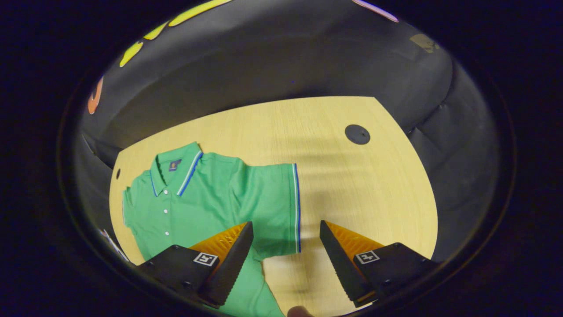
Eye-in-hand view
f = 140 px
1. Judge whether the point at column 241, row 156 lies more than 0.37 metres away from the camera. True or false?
False.
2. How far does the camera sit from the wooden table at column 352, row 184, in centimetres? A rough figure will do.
20 centimetres.
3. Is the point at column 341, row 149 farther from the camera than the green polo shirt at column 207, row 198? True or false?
True.
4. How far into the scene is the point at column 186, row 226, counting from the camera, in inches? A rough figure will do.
7 inches.
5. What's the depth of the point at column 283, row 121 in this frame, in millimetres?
287 millimetres.
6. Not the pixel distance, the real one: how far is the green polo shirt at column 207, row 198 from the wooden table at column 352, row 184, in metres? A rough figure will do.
0.24 metres.
